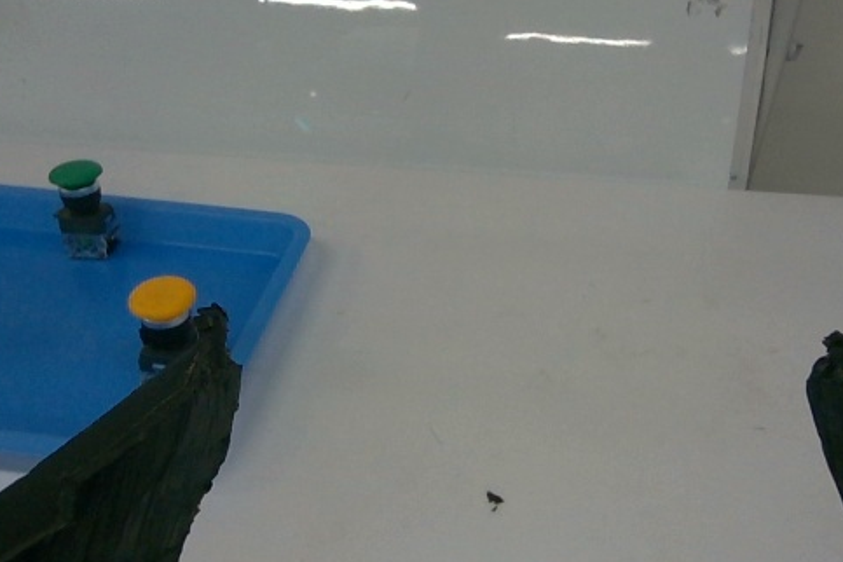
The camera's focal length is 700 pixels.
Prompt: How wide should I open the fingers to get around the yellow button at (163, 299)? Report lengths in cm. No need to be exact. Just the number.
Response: 4

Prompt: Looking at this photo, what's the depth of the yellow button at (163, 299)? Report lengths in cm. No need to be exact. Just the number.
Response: 41

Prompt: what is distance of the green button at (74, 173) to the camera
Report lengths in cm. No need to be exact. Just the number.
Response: 53

